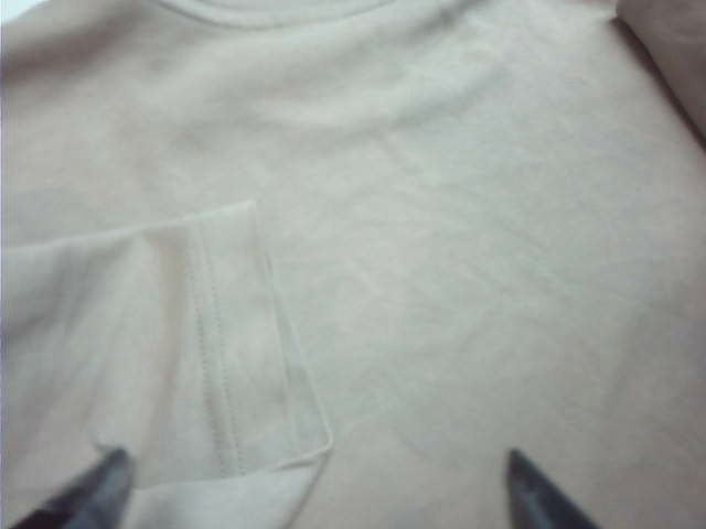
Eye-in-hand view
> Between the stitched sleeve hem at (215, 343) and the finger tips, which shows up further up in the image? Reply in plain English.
In the image, the stitched sleeve hem at (215, 343) appears further up.
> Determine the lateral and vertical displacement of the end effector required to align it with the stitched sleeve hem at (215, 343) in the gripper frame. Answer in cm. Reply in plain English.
Move 4.0 cm left and 2.4 cm down.
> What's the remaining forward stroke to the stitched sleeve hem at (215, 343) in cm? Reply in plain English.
6.9 cm or so.
